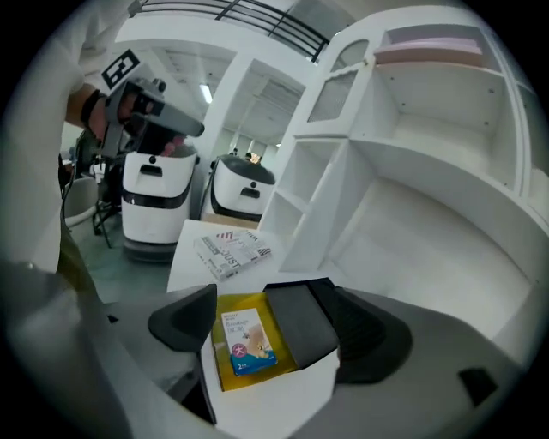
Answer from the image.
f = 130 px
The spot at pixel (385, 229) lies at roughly 40.4 cm from the camera.
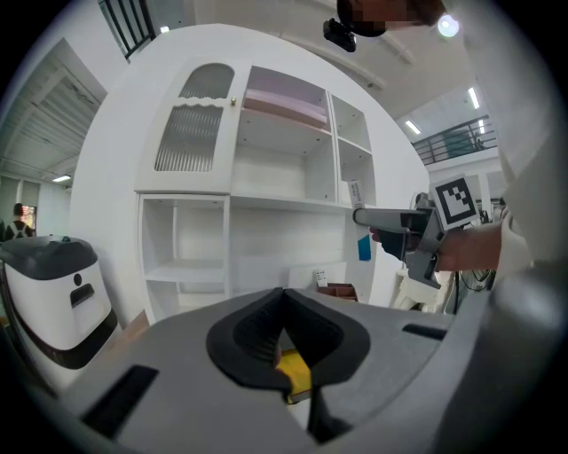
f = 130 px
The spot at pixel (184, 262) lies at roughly 48.0 cm from the camera.
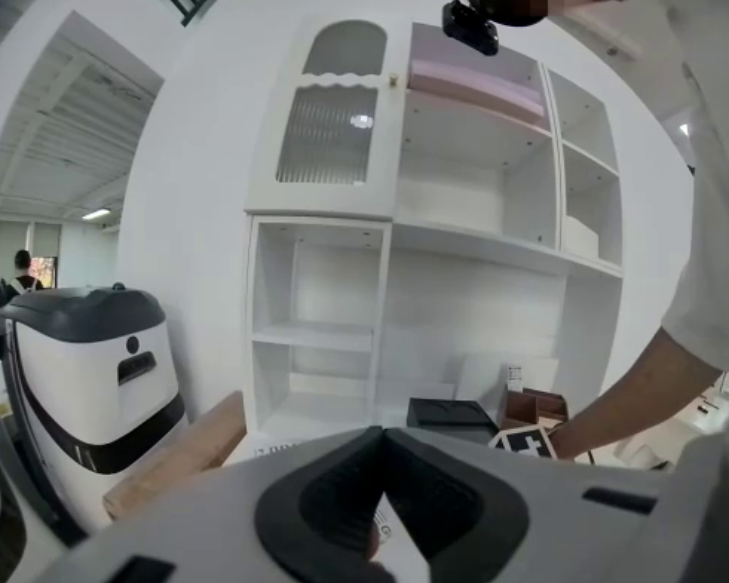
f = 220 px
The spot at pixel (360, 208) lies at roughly 41.3 cm from the camera.
